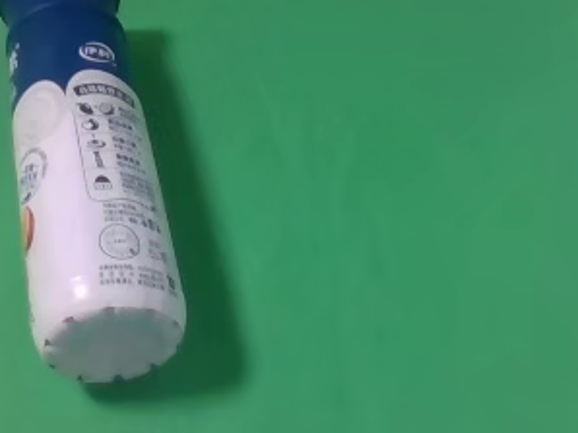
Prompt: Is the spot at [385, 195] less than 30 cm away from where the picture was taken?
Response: No

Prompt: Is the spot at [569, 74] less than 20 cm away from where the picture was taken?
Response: No

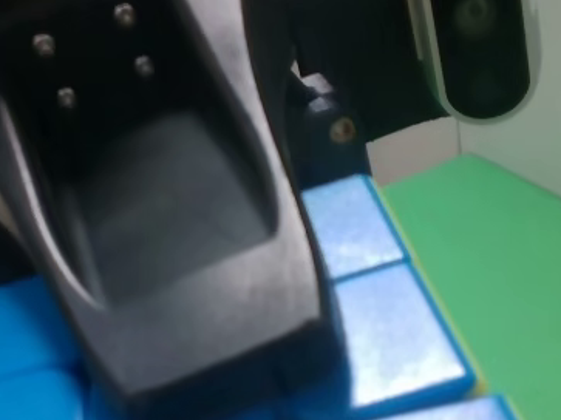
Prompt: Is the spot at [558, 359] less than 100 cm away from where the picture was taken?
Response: Yes

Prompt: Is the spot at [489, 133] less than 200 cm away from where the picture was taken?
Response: Yes

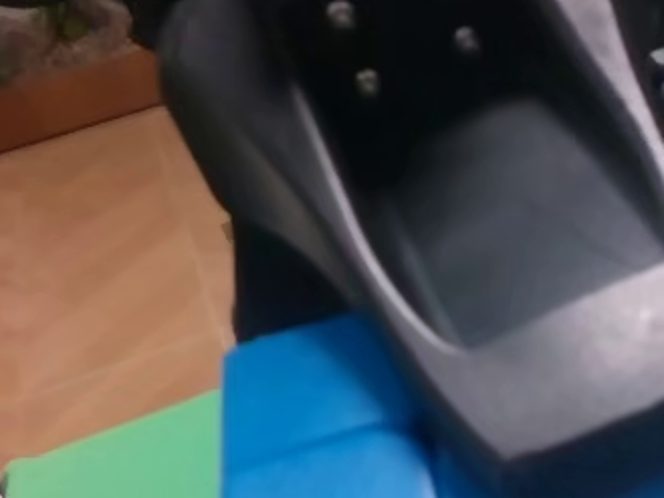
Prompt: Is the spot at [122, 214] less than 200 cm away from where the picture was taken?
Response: No

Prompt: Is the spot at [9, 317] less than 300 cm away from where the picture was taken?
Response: Yes

